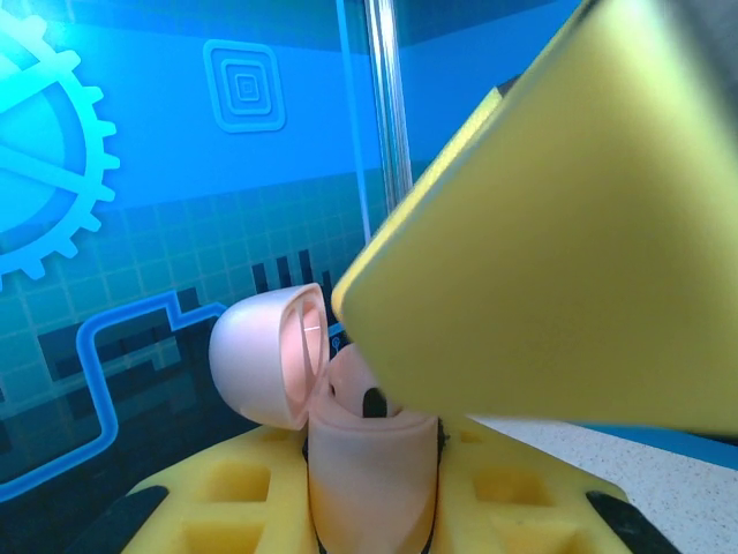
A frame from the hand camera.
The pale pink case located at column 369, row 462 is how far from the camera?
6.0 centimeters
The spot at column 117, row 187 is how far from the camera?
49.8 centimeters
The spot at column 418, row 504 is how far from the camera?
6.2 centimeters
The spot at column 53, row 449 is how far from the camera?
46.8 centimeters
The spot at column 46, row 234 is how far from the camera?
45.2 centimeters
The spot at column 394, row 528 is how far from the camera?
6.1 centimeters
